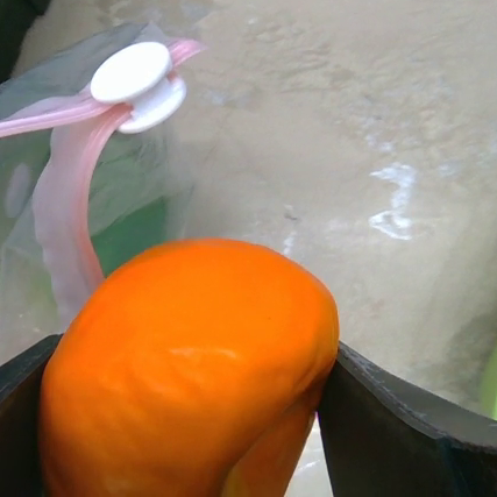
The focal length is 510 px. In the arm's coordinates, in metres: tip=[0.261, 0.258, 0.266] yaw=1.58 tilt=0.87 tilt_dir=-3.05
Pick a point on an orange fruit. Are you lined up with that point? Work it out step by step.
Orange fruit: pixel (192, 360)
Where the gripper would land if lowered straight down: (191, 348)
Offset right in the picture ≈ 0.006 m
Offset up in the picture ≈ 0.003 m
Picture right, in the arm's axes = (cos(yaw), sin(yaw)) = (cos(1.58), sin(1.58)) = (-0.009, 1.000)
Picture up, in the arm's axes = (-sin(yaw), cos(yaw)) = (-1.000, -0.009)
Move = offset right × picture right + offset up × picture up = 0.006 × (-0.009, 1.000) + 0.003 × (-1.000, -0.009) = (-0.003, 0.006) m
Goal = tip + move = (0.261, 0.258) + (-0.003, 0.006) = (0.258, 0.264) m
Length of the move = √((-0.003)² + 0.006²) = 0.007 m
Lined up (within 0.02 m)? 0.007 < 0.02, so yes
